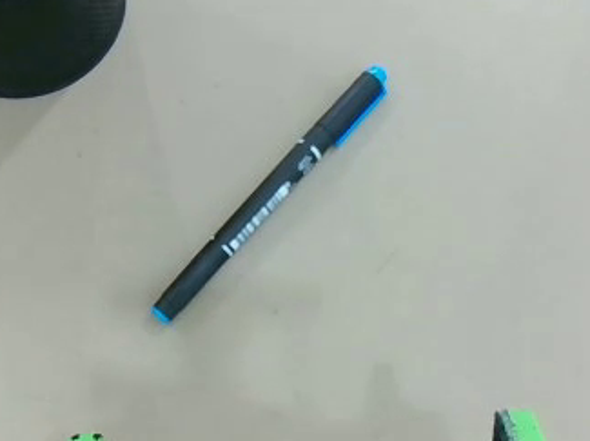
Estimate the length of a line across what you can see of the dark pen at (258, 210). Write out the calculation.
True span ≈ 13.1 cm
Edge pixels: (158, 318), (385, 73)
Span in pixels = √((385 - 158)² + (318 - 73)²) = 334 px
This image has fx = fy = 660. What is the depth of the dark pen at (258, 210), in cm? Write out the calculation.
Depth = focal length · true span / span in pixels = 660 · 13.1 / 334 = 25.9 cm
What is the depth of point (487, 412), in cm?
25.7
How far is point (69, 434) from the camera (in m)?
0.234
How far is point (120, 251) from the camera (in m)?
0.243
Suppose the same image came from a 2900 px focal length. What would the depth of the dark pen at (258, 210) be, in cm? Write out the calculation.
Depth = focal length · true span / span in pixels = 2900 · 13.1 / 334 = 113.7 cm
